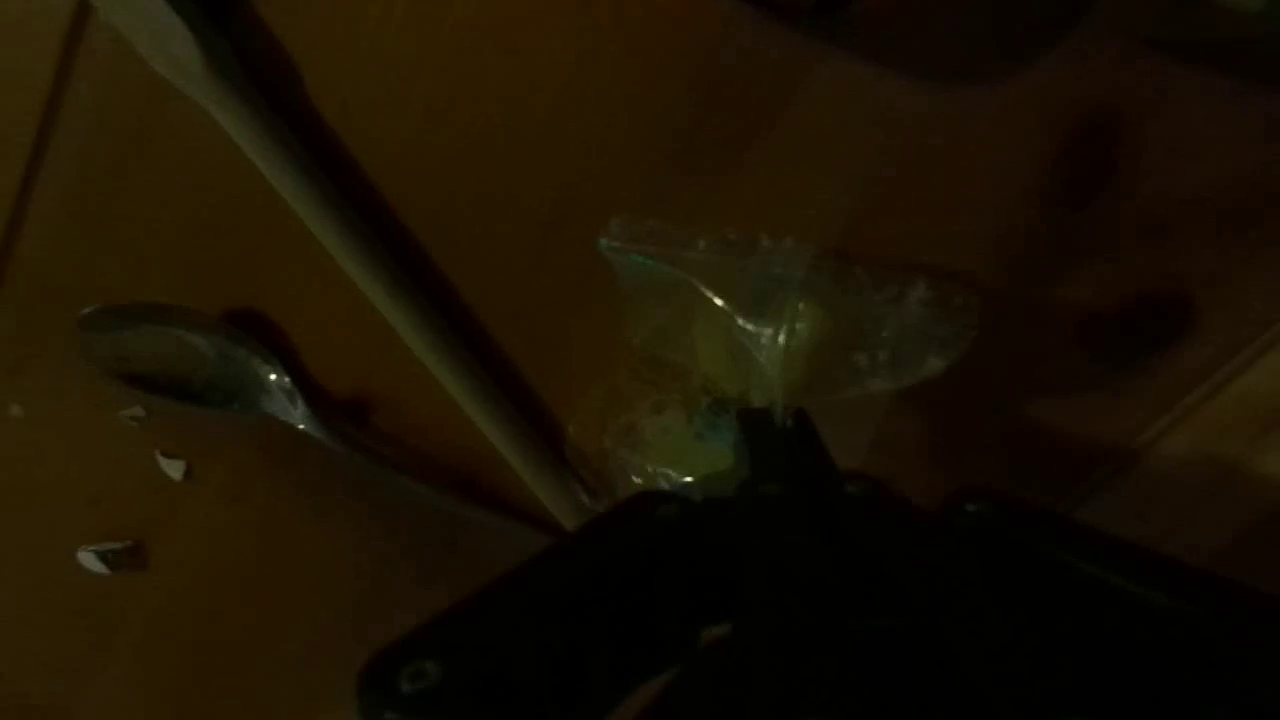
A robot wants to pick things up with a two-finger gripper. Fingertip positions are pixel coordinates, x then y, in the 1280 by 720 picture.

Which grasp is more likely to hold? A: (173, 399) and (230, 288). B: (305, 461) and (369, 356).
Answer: A

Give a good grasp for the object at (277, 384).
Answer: [[204, 448], [253, 253]]

